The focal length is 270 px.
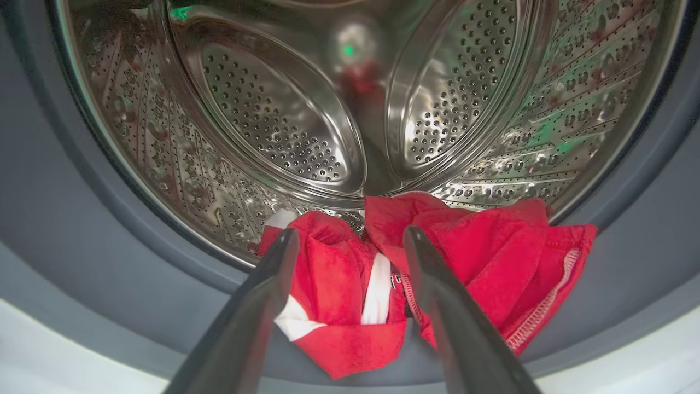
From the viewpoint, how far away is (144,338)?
14.0 centimetres

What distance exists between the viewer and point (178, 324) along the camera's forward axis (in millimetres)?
158

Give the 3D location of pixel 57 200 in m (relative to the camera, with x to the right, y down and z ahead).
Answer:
(-0.153, -0.006, 0.129)

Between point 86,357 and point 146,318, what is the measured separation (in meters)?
0.03

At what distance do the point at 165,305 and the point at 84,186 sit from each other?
86mm

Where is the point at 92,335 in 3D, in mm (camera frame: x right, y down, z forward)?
(-131, 63, 126)

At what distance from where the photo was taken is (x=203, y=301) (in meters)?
0.18

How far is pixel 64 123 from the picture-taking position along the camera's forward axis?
14.5 centimetres

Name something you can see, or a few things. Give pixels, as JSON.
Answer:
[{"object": "clothes", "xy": [338, 273]}]

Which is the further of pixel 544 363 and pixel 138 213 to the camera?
pixel 138 213

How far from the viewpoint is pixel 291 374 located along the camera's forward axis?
170 mm

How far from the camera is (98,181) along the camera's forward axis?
16.1cm

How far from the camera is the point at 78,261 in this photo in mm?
130

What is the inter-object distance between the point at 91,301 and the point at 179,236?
8.2cm

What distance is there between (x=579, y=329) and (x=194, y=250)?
25.7 centimetres

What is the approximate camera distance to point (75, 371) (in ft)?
0.46

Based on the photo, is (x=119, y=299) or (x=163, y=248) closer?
(x=119, y=299)
